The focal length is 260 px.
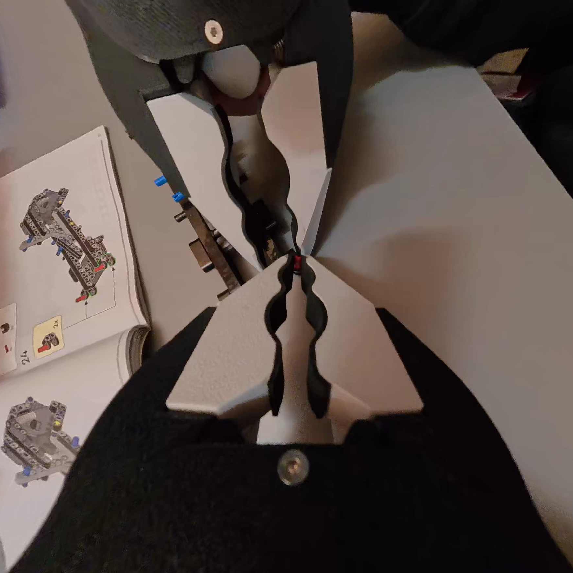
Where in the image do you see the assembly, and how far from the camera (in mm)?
[213,252], 171 mm

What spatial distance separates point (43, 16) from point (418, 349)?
50.5cm

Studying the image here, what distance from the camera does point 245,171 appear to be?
20.7cm

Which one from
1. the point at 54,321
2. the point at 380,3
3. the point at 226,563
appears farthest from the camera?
the point at 54,321

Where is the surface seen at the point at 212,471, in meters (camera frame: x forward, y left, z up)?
(0.050, 0.014, -0.035)

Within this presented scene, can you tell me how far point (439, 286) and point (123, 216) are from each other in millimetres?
240

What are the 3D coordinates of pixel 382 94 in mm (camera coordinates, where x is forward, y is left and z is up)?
(197, -74, 146)

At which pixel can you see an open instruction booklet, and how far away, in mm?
[60,252], 223 mm

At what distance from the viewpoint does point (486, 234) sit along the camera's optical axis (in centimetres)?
16.0

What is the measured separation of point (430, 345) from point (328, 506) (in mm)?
134

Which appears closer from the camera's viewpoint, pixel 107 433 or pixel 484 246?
pixel 107 433

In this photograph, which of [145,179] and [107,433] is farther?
[145,179]

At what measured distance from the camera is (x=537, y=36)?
0.166 metres

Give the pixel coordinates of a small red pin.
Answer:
[298,261]

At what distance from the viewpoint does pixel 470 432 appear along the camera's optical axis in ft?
0.190

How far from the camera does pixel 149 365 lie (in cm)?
7.6

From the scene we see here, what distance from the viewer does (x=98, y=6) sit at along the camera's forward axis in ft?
0.279

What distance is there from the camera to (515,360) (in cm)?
14.2

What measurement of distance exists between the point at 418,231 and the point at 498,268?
51mm

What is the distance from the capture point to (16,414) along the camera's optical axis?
167 millimetres
